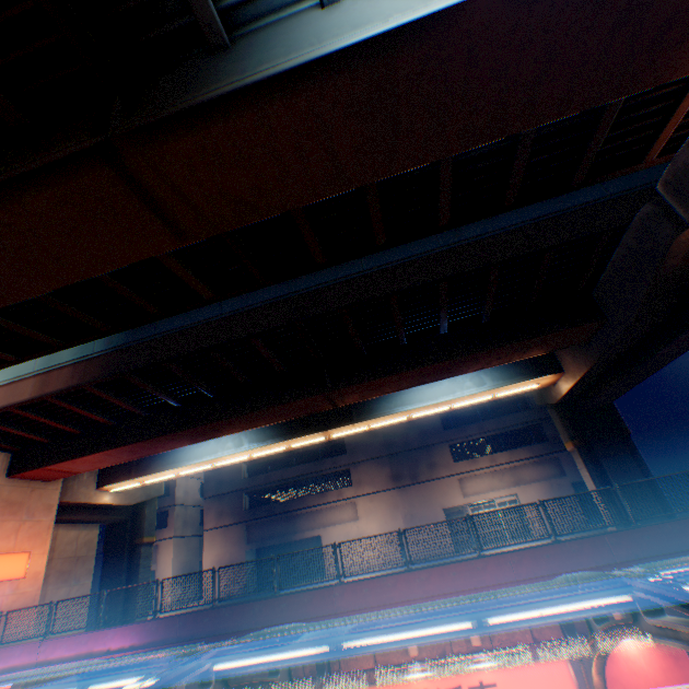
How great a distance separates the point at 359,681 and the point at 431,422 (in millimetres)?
24669

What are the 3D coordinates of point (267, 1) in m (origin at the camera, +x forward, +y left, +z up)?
(5.22, 1.14, 5.07)

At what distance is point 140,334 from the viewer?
45.5 ft

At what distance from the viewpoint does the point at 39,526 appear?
57.2ft

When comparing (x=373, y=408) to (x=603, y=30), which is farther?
(x=373, y=408)

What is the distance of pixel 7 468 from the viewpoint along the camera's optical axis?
16.8 m

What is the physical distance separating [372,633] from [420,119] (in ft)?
27.6

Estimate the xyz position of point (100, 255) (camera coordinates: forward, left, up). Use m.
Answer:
(6.63, 4.61, 1.68)

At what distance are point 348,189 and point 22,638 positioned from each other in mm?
21789

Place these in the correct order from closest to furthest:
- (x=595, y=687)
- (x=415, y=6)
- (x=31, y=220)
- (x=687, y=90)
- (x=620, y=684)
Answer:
(x=415, y=6) < (x=31, y=220) < (x=687, y=90) < (x=595, y=687) < (x=620, y=684)

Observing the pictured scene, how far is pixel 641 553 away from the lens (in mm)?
10632

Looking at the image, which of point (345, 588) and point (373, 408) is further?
point (373, 408)

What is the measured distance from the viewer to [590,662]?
7995 mm

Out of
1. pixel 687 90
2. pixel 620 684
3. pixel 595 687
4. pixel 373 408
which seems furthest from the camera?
pixel 373 408

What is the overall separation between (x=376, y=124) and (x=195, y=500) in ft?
142

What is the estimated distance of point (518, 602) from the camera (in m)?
5.51

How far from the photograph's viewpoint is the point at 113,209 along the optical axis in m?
5.88

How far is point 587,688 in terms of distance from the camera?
8.84 meters

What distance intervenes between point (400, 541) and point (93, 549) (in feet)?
71.8

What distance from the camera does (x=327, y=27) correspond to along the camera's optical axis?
4.84 meters

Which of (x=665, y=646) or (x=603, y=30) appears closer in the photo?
(x=603, y=30)

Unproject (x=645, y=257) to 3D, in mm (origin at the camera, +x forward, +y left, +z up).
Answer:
(10644, -9164, 2629)

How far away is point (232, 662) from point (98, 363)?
11.9 m
